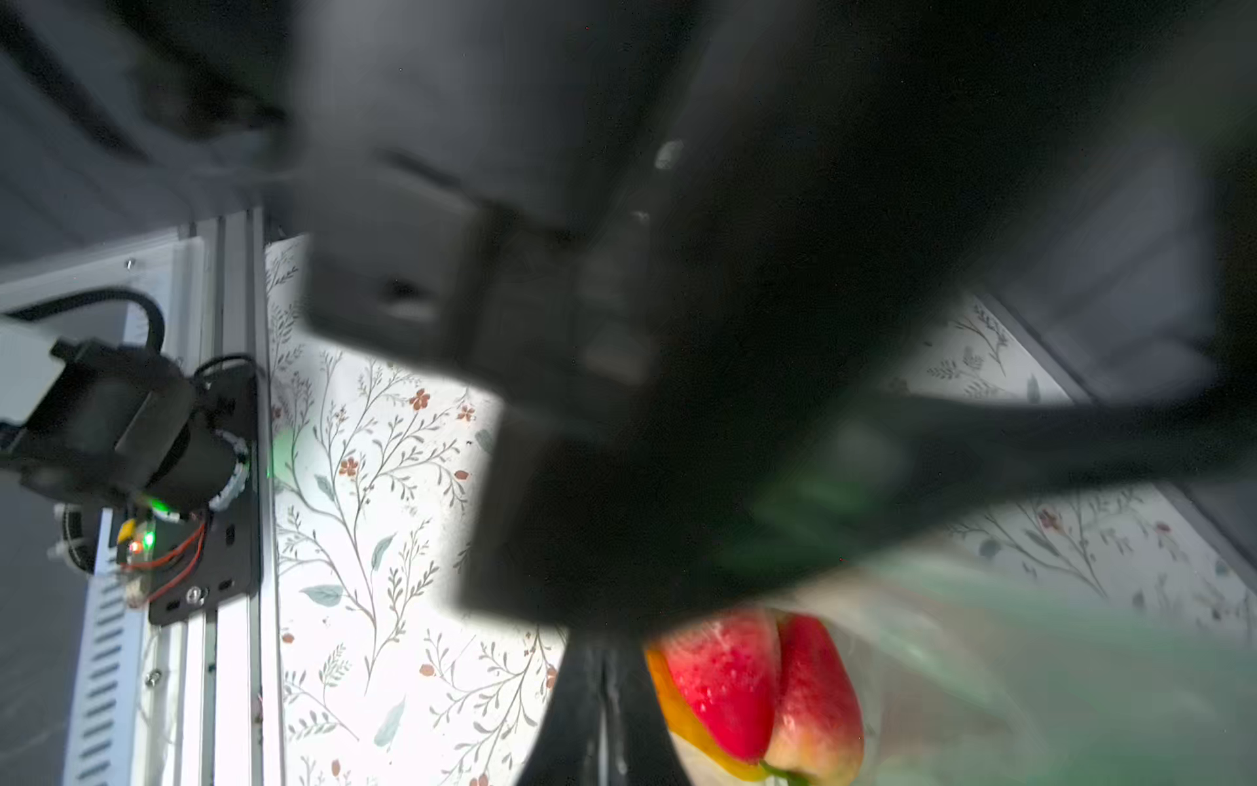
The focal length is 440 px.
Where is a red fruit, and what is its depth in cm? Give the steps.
Location: (735, 713)
Opposite edges: (689, 707), (779, 672)
Size in pixels = √((779 − 689)² + (707 − 672)²) = 97 px
Actual size ≈ 4.6 cm
Distance from the camera = focal length × actual size ÷ size in pixels = 440 × 4.6 ÷ 97 = 20.9 cm
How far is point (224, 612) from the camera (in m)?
0.327
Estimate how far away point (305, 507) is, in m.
0.362
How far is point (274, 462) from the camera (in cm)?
37.8
